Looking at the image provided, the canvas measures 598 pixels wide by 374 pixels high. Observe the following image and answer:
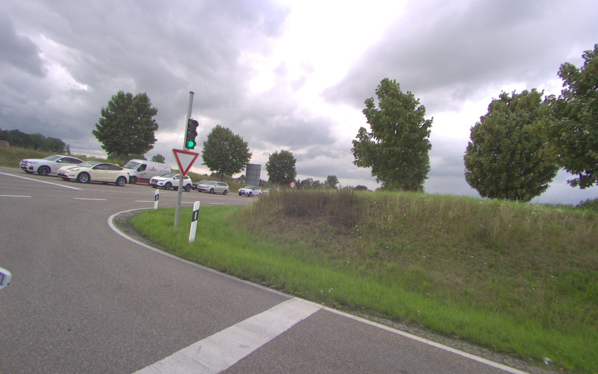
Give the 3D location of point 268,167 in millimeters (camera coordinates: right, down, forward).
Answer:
(-7803, -6514, 74343)

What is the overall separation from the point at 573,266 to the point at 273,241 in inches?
269

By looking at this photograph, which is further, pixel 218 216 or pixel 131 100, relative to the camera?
pixel 131 100

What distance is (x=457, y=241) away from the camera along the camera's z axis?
737 cm

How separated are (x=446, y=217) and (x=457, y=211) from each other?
31 centimetres

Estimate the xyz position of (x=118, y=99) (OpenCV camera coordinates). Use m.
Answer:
(-24.39, -12.38, 41.27)

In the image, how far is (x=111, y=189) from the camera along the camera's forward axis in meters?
18.7

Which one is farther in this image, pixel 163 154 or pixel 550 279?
pixel 163 154

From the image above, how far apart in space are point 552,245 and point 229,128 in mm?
57028

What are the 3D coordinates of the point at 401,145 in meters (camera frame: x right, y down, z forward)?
(4.83, -2.30, 14.62)

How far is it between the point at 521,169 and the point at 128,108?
44462 mm

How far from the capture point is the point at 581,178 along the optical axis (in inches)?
581

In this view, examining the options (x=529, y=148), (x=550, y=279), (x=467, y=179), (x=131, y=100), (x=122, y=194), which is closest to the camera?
(x=550, y=279)

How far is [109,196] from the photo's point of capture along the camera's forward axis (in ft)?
49.8

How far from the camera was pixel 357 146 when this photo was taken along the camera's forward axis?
17.3 meters

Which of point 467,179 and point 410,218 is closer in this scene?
point 410,218

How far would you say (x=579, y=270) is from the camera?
19.5 feet

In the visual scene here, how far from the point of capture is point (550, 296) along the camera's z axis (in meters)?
5.53

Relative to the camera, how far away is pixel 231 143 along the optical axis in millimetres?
55879

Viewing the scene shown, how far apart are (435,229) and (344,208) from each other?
256cm

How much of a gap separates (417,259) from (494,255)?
157cm

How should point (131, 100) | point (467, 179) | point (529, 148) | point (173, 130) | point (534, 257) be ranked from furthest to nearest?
1. point (131, 100)
2. point (467, 179)
3. point (529, 148)
4. point (173, 130)
5. point (534, 257)

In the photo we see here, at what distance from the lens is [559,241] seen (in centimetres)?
655
